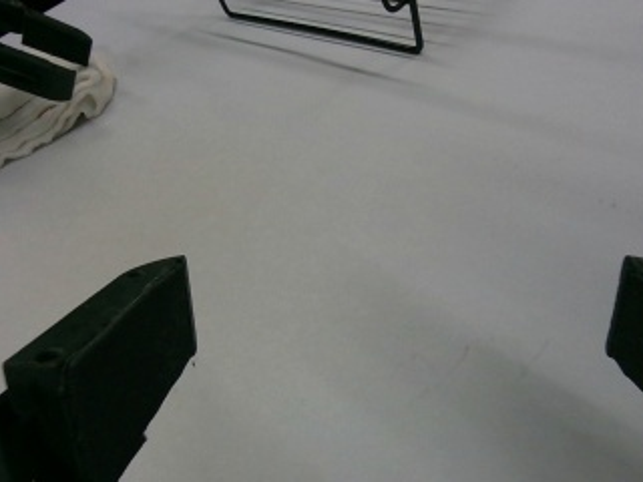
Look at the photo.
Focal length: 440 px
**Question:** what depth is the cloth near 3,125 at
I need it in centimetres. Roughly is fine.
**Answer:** 34 cm or so.

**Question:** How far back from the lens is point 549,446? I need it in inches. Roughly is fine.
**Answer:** I'd estimate 5 in.

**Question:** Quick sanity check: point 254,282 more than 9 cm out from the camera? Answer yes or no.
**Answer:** yes

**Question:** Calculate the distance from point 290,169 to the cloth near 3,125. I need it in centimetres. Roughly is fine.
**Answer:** 25 cm or so.

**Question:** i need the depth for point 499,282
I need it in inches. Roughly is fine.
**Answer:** 6 in or so.

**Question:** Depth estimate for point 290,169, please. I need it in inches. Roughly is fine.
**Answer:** The camera is 9 in from point 290,169.

